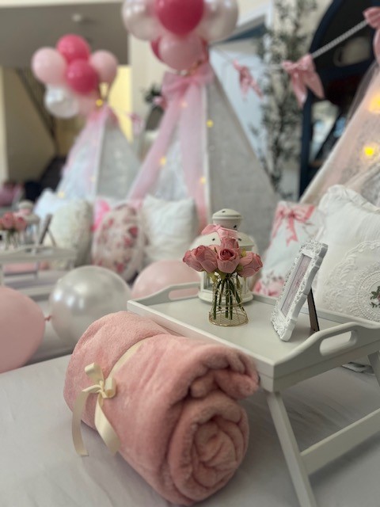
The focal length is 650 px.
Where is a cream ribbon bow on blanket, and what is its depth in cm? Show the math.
Location: (102, 394)
Edges: (82, 455), (140, 340)
Span in pixels = sqrt((140 - 82)^2 + (455 - 340)^2) = 129 px
Actual span: about 22.5 cm
Depth = focal length * actual span / span in pixels = 650 * 22.5 / 129 = 113.4 cm
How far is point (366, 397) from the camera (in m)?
1.290
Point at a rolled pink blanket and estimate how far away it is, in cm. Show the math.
Location: (169, 404)
Edges: (94, 323), (233, 472)
Span in pixels = sqrt((233 - 94)^2 + (472 - 323)^2) = 204 px
Actual span: about 33.3 cm
Depth = focal length * actual span / span in pixels = 650 * 33.3 / 204 = 106.1 cm
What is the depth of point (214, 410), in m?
1.041
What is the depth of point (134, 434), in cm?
105.5
